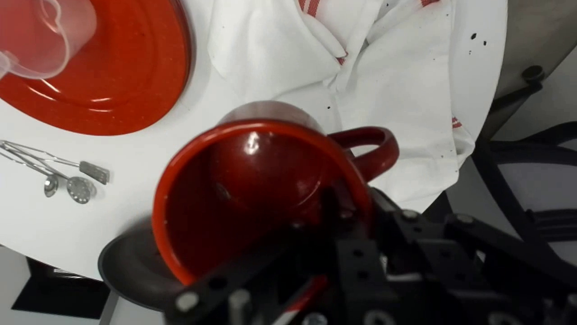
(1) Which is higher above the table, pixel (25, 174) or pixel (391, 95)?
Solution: Pixel (391, 95).
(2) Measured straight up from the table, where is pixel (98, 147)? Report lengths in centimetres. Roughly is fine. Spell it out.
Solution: Zero centimetres.
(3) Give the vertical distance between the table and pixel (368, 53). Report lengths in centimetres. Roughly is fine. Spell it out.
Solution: Three centimetres.
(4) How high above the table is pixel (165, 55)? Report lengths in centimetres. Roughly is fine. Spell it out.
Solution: Two centimetres.
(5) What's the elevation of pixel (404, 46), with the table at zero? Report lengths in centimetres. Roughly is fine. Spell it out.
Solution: Three centimetres.
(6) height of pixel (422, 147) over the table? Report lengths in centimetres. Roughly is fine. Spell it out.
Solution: Four centimetres.
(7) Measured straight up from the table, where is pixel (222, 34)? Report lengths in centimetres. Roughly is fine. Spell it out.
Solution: Four centimetres.
